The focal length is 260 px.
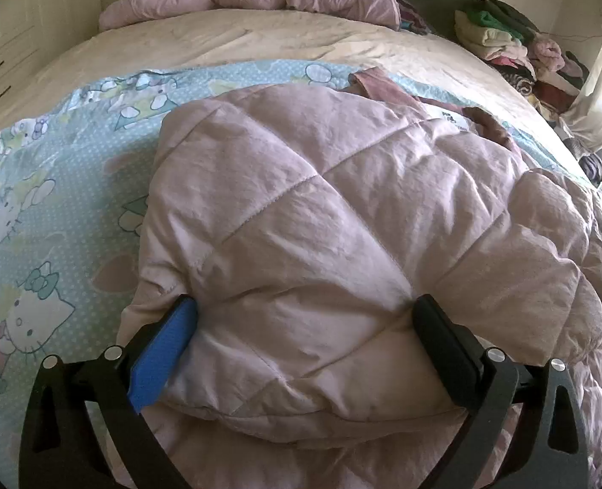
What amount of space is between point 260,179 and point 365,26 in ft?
3.139

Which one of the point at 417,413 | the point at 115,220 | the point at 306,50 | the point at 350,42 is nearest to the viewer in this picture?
the point at 417,413

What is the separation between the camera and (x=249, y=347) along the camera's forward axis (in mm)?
92

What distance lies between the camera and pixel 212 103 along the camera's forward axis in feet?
0.431

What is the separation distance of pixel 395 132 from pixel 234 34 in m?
0.576

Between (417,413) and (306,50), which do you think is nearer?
(417,413)

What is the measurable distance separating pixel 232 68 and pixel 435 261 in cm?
31.5

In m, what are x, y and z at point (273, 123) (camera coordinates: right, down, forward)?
(-0.014, -0.060, 0.120)

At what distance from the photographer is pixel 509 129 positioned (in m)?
0.326

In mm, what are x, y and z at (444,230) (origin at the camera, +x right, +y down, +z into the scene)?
(65, -6, 107)

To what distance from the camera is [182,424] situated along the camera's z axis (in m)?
0.099

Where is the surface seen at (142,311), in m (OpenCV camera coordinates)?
(-0.066, 0.029, 0.093)

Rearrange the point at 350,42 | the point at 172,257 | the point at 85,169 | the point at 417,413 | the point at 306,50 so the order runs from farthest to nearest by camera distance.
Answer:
1. the point at 350,42
2. the point at 306,50
3. the point at 85,169
4. the point at 172,257
5. the point at 417,413

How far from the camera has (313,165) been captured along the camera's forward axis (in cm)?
11.5

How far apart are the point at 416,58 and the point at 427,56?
12.1 cm

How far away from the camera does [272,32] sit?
467 millimetres

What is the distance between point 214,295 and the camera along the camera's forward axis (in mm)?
102

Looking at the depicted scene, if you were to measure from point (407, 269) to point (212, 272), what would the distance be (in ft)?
0.266

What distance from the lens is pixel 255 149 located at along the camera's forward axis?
11.5 centimetres

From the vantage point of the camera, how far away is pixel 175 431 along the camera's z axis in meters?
0.097

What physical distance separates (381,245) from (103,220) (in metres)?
0.187

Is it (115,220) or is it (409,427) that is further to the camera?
(115,220)

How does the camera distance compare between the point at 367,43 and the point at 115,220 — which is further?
the point at 367,43
